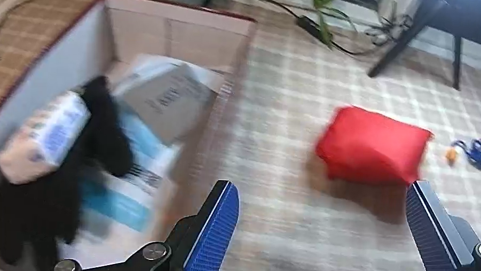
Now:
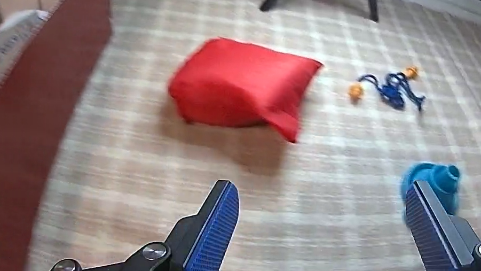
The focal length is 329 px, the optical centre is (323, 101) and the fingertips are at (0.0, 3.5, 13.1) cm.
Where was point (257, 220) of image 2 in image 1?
[391, 258]
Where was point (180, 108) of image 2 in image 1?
[329, 167]
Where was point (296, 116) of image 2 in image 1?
[415, 176]
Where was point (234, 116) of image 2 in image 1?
[373, 176]
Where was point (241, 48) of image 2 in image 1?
[372, 118]
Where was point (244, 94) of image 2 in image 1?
[382, 158]
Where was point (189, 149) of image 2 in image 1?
[336, 202]
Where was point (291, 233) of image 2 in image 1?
[416, 268]
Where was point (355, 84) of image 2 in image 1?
[450, 149]
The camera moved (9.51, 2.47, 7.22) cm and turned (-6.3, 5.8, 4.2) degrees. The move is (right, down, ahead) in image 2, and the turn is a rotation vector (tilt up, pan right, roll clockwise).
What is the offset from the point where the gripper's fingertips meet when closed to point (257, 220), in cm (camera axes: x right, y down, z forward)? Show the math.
In image 1: (391, 258)
Lens distortion: too large to triangulate
Estimated depth ≈ 23.3 cm
Right of the camera ≈ -5.0 cm
Down from the camera ≈ 9.0 cm
From the fingertips = (right, down, depth) − fingertips = (-5.0, 9.0, 23.3) − (0.0, 3.5, 13.1) = (-5.0, 5.5, 10.2) cm
Is that point where the fingertips would close? no
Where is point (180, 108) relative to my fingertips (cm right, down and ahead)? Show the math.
In image 1: (329, 167)
Lens distortion: too large to triangulate
Estimated depth ≈ 25.2 cm
Right of the camera ≈ -11.7 cm
Down from the camera ≈ 0.6 cm
From the fingertips = (right, down, depth) − fingertips = (-11.7, 0.6, 25.2) − (0.0, 3.5, 13.1) = (-11.7, -2.9, 12.1) cm
Is that point where the fingertips would close? no
